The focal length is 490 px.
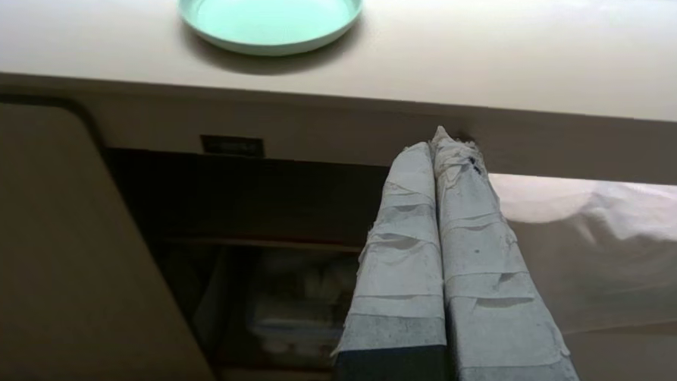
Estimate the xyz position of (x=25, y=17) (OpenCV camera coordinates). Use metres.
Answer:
(-0.327, -0.182, 0.548)

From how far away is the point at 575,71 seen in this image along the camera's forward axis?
50.4 cm

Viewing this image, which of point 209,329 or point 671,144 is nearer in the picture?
point 671,144

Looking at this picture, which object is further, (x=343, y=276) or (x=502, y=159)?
(x=343, y=276)

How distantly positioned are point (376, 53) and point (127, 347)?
77.9cm

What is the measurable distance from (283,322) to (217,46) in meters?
0.639

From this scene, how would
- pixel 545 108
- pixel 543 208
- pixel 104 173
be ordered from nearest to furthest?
1. pixel 545 108
2. pixel 104 173
3. pixel 543 208

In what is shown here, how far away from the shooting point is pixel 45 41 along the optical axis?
0.521m

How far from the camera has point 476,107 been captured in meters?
0.463

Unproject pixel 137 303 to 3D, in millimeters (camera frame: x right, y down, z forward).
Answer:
(-322, 183, 836)

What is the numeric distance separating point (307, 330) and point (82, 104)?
63.7 centimetres

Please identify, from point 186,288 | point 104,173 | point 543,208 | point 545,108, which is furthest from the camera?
point 186,288

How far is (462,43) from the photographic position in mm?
535

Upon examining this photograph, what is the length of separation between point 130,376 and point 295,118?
34.57 inches

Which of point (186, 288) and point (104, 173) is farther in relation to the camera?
point (186, 288)

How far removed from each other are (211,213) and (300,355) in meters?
0.420

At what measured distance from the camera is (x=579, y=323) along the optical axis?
852mm

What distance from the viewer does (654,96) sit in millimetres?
477

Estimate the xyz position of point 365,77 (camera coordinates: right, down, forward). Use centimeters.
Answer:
(2.7, -11.4, 49.1)

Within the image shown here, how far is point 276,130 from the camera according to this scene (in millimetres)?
522

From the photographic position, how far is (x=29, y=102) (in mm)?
516

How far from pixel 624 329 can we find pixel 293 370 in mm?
701

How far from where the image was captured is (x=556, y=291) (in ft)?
2.659
